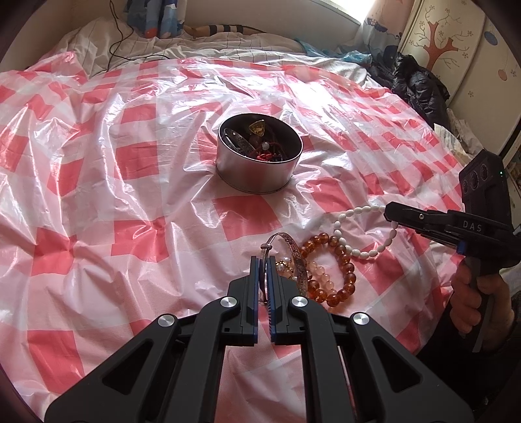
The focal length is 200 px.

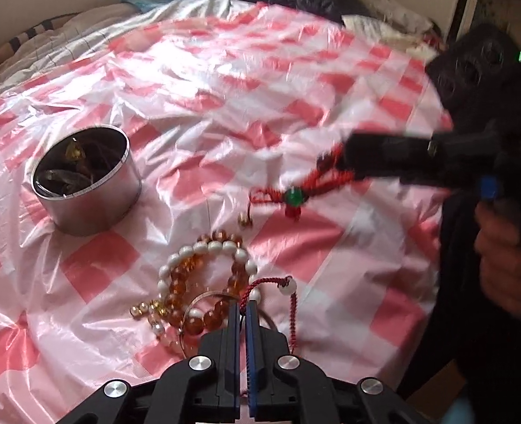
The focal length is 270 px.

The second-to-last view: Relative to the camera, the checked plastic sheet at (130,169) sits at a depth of 0.194 m.
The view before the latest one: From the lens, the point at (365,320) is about 0.062 m away.
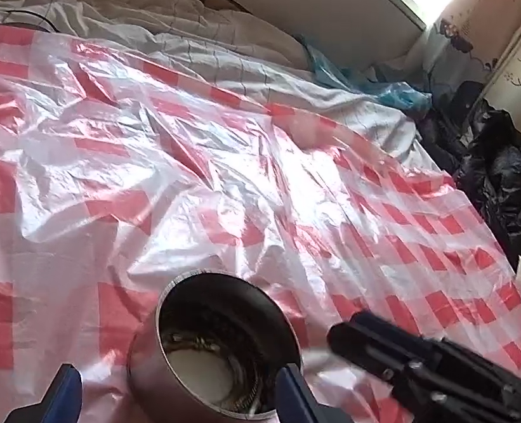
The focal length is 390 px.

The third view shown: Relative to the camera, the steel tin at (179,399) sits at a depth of 0.177 m.
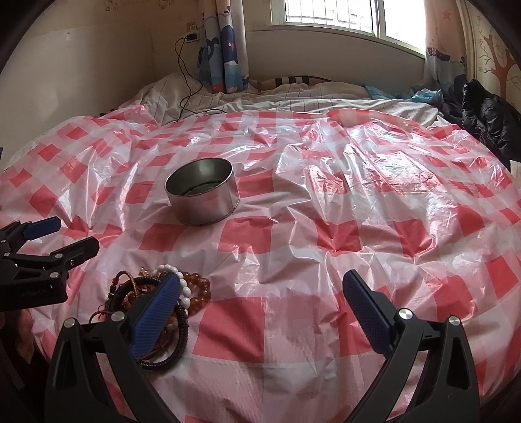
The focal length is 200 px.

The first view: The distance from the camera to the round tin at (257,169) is 0.195 m.
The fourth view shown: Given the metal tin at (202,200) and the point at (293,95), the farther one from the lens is the point at (293,95).
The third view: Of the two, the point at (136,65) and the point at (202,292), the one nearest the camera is the point at (202,292).
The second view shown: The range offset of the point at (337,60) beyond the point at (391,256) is 0.353 m.
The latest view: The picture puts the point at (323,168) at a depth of 0.316 m.
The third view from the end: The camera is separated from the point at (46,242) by 0.181 m.
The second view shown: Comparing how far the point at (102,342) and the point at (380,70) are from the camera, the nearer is the point at (102,342).
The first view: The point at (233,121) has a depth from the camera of 0.230 m.
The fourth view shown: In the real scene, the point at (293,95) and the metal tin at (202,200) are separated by 0.776 m, point to point.
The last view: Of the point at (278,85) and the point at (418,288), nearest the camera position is the point at (418,288).
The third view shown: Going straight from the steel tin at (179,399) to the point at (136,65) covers 0.497 m.
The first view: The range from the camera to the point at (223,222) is 0.186 m.
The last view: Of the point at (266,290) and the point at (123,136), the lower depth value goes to the point at (266,290).
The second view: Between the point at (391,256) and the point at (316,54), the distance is 0.556 m.
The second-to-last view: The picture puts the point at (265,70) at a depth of 0.786 m.
